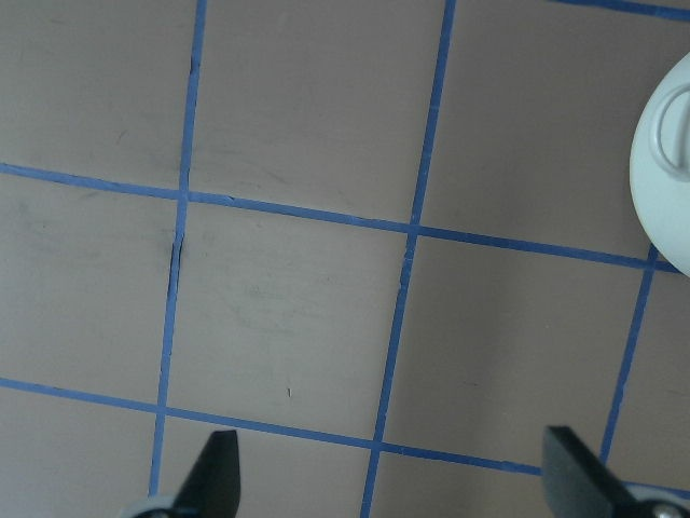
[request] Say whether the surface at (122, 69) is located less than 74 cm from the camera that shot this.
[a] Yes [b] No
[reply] a
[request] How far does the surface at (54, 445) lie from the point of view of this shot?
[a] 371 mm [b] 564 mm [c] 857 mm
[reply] b
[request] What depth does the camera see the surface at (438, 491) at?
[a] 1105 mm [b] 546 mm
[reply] b
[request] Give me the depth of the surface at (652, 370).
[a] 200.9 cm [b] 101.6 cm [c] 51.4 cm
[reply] c
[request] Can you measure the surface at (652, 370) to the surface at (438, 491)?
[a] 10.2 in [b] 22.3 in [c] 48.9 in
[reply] a
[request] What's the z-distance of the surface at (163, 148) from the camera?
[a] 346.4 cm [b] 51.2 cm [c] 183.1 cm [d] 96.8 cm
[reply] b
